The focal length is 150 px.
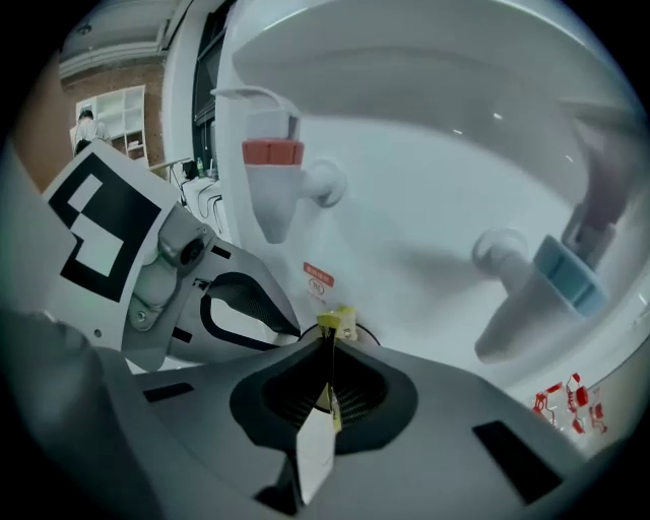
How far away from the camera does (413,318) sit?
0.103 meters

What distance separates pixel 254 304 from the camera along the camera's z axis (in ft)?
0.428

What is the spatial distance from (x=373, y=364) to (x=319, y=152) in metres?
0.130

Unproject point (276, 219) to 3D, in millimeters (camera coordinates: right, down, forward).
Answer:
(-26, -22, 76)

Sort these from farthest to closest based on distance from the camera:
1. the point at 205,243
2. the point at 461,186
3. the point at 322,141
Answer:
the point at 205,243 > the point at 322,141 > the point at 461,186

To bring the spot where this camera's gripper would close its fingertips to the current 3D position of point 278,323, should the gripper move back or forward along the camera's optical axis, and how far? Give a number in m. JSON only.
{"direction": "forward", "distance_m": 0.024}

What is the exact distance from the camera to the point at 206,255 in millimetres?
102

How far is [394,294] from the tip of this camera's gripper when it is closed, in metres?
0.066

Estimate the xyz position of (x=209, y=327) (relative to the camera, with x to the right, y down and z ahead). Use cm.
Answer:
(-8.6, 4.9, 9.2)

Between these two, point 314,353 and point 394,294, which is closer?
point 314,353

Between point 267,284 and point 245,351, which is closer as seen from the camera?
point 245,351

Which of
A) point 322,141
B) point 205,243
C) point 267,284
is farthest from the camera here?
point 267,284

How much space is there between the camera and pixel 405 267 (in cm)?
9.7

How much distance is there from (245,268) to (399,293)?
0.125 m

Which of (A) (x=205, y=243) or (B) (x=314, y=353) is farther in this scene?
(A) (x=205, y=243)

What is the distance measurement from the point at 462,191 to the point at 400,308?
8.6cm

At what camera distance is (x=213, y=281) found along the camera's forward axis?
104 mm

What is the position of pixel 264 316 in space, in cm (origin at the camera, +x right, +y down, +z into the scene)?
(-5.8, 5.1, 13.3)

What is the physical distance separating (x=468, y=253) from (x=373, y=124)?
0.281 ft

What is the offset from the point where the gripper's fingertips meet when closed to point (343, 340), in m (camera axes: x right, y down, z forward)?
(0.017, -0.008, -0.026)

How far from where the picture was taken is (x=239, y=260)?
11.7cm

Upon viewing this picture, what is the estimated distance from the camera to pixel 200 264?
0.324 feet

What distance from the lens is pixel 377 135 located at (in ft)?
0.205

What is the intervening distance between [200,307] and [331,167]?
141mm

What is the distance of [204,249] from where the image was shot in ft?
0.323

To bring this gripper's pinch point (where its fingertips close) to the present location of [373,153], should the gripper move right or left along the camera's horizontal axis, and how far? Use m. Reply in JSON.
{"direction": "right", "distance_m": 0.031}

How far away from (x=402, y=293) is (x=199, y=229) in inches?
5.94
